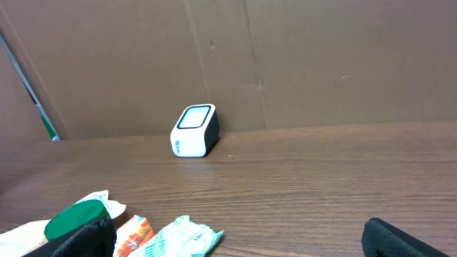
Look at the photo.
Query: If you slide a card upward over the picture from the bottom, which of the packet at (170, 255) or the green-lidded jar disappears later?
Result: the green-lidded jar
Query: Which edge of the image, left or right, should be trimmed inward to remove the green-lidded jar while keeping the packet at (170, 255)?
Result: left
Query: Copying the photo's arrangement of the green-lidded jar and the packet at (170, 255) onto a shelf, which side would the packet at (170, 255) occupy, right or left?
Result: right
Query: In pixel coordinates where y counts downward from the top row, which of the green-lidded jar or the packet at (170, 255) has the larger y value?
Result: the packet
